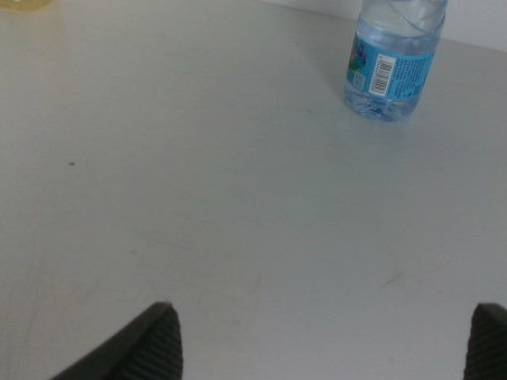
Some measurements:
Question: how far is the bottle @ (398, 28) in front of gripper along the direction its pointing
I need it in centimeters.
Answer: 29.8

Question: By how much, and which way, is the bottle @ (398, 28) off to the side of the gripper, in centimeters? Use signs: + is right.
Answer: 6.5

